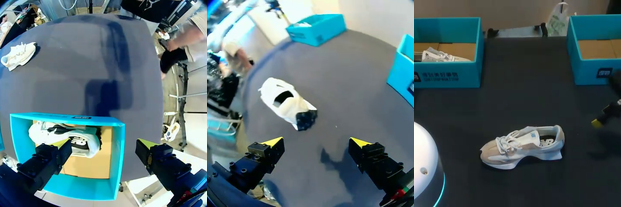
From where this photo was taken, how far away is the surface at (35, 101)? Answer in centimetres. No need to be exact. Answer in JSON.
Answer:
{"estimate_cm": 33}
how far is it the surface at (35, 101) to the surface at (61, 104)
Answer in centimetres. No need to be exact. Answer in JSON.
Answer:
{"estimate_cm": 14}
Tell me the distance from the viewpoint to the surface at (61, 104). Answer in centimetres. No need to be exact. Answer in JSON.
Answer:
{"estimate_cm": 33}
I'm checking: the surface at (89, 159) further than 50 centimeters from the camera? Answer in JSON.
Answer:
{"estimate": false}
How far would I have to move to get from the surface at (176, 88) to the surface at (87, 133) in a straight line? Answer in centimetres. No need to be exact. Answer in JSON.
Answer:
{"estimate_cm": 161}
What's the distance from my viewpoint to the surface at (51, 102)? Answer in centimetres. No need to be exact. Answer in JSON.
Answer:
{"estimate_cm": 33}
